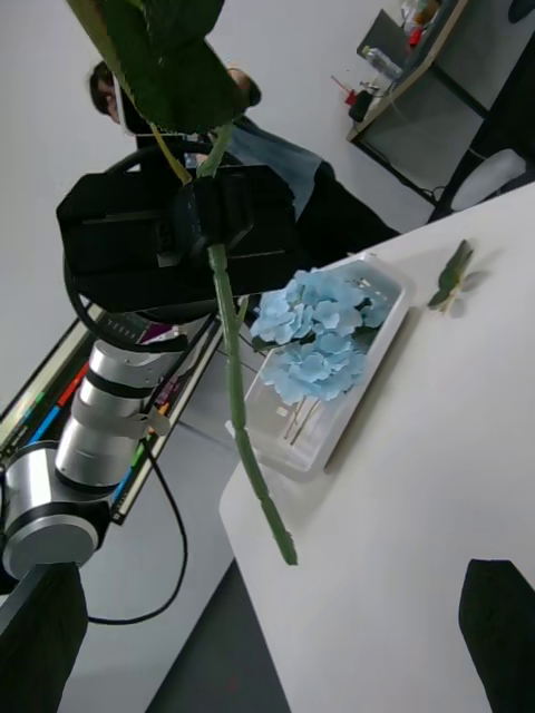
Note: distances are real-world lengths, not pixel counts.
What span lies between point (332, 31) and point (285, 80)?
1.191 ft

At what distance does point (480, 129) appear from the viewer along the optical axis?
2435mm

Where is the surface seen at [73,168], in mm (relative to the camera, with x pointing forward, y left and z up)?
(2081, 904, 908)

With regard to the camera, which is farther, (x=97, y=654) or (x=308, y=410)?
(x=97, y=654)

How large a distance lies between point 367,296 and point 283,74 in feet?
6.805

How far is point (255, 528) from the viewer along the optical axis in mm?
800

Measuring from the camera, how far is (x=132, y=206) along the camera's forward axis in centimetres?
21.9

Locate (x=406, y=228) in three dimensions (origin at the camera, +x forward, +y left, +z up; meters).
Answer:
(2.569, -0.850, 0.761)

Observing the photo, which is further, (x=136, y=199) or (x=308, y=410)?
(x=308, y=410)

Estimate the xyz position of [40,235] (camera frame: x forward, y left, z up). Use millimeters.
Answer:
(2084, 1059, 588)

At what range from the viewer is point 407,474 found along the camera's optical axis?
51.3 cm

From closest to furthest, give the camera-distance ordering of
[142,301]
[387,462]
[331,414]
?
[142,301], [387,462], [331,414]

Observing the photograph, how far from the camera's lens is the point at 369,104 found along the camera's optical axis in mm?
2238

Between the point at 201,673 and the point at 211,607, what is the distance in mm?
336

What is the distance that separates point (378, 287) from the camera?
2.373ft

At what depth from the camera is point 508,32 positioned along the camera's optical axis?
2312 millimetres

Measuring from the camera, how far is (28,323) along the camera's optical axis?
6.918 feet

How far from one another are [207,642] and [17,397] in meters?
1.621

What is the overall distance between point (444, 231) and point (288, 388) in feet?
1.286

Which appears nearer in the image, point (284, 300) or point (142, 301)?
point (142, 301)

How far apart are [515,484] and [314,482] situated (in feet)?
1.162

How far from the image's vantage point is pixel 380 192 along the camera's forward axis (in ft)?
8.219

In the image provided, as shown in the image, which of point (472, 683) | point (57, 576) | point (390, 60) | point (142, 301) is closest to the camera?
point (57, 576)
